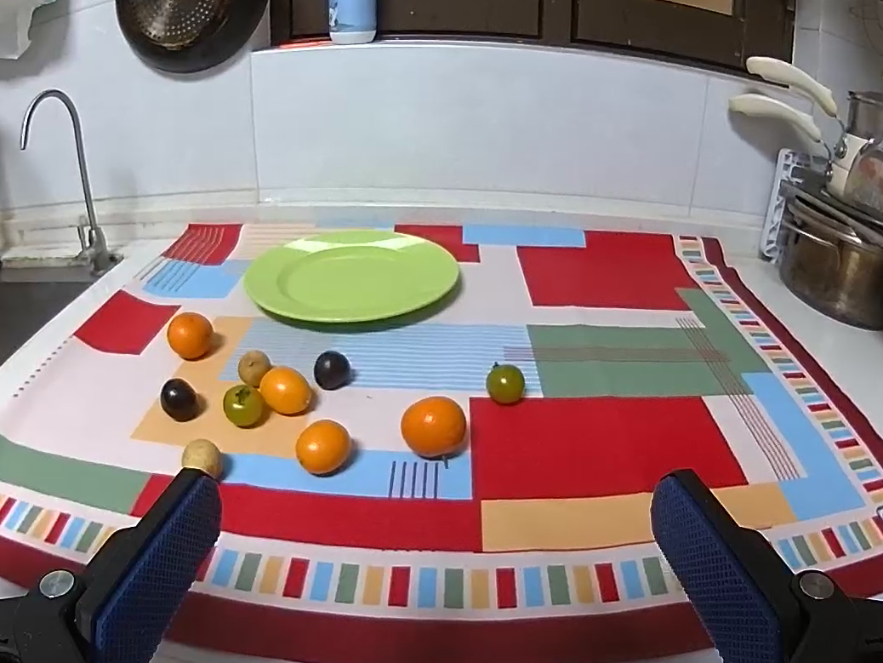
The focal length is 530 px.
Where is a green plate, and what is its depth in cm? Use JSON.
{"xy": [350, 273], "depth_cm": 55.4}
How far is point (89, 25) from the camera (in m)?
0.531
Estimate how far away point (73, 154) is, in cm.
62.4
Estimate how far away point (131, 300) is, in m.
0.485
